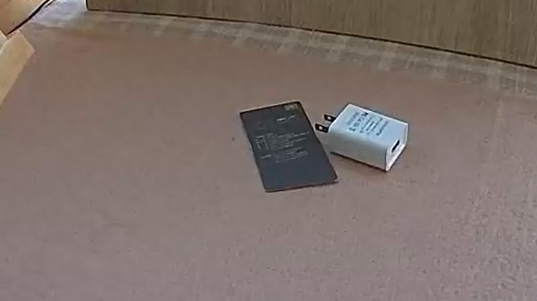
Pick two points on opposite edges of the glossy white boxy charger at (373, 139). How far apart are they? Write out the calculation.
Physical size ≈ 5.8 cm
Edges: (325, 123), (404, 149)
Size in the image = √((404 − 325)² + (149 − 123)²) = 83 px
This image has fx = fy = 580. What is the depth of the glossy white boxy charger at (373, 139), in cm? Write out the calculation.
Distance from the camera = focal length × physical size / size in the image = 580 × 5.8 / 83 = 40.5 cm
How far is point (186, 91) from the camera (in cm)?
49.8
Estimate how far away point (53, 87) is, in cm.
53.5
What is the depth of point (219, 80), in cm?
50.6
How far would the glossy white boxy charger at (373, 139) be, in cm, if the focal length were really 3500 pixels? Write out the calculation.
Distance from the camera = focal length × physical size / size in the image = 3500 × 5.8 / 83 = 244.6 cm
